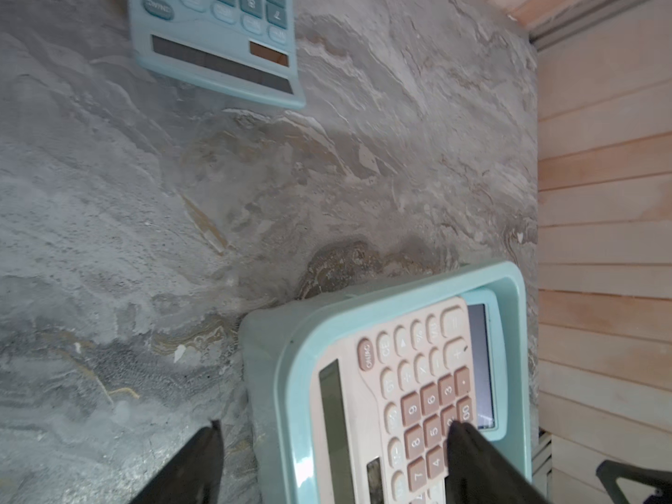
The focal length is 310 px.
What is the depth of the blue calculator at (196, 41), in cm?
23.0
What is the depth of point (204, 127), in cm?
24.4
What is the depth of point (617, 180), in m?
0.52
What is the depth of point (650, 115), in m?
0.48
